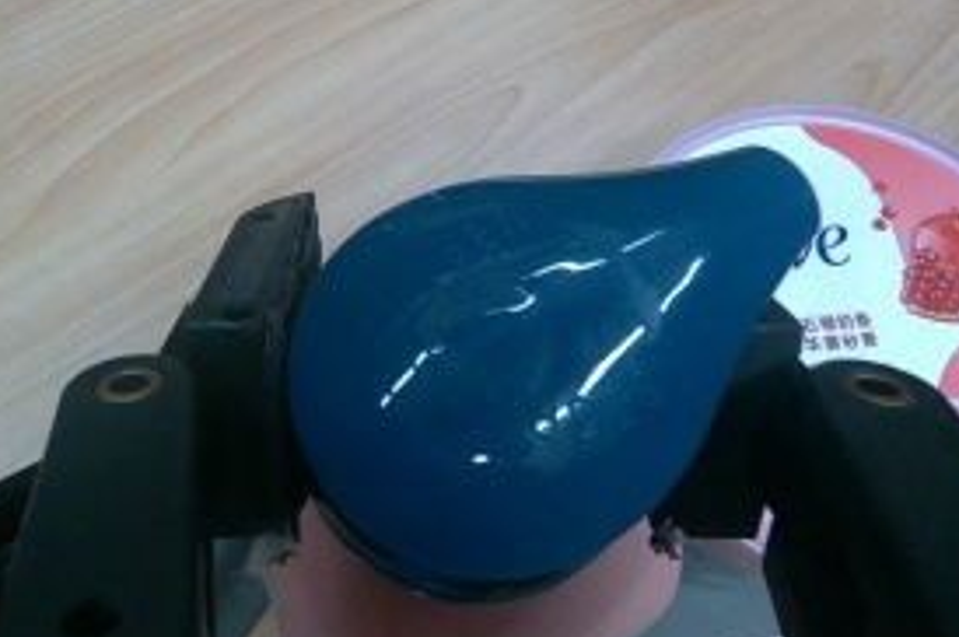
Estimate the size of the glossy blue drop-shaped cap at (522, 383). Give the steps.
Actual size ≈ 4.6 cm
Endpoints: (291, 412), (736, 357)
Apparent size = √((736 − 291)² + (412 − 357)²) = 448 px
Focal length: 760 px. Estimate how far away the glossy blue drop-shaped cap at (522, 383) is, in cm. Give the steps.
Depth = focal length × actual size / apparent size = 760 × 4.6 / 448 = 7.8 cm
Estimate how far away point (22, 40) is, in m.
0.266
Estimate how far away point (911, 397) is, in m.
0.070
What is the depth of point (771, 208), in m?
0.084
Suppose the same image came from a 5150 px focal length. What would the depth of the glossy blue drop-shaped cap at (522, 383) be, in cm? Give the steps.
Depth = focal length × actual size / apparent size = 5150 × 4.6 / 448 = 52.9 cm
